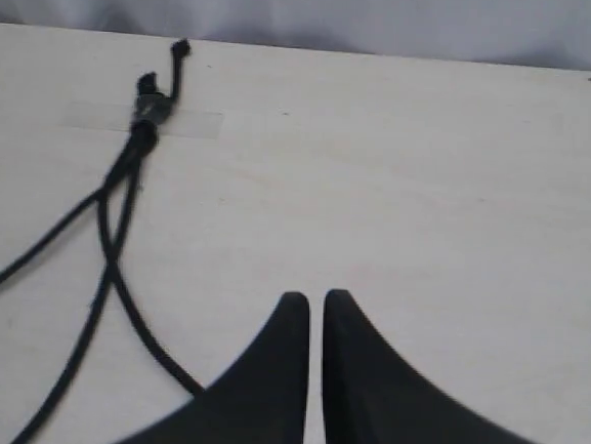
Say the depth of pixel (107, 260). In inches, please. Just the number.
14.2
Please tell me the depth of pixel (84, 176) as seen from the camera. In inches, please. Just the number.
16.1
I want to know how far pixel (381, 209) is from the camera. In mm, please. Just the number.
383
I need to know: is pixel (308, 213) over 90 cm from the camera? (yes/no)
no
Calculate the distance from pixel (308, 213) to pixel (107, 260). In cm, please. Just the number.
14.9
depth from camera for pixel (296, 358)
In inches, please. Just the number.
3.3
